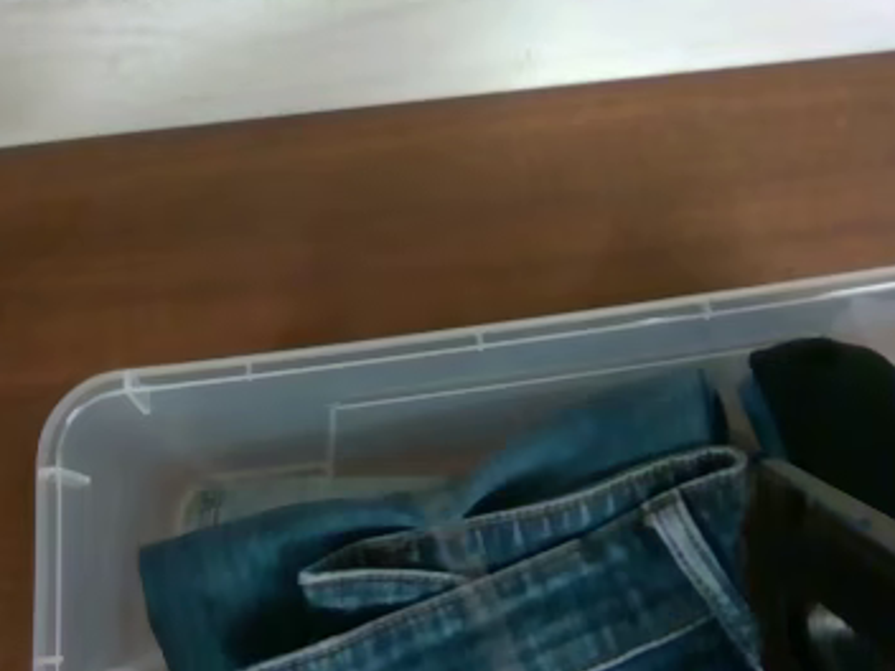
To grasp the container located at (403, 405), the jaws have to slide right.
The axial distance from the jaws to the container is 180 mm.
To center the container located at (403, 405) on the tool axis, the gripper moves 23 mm to the right and 130 mm down.
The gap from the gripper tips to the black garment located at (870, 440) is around 253 mm.
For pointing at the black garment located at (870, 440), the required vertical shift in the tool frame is down.
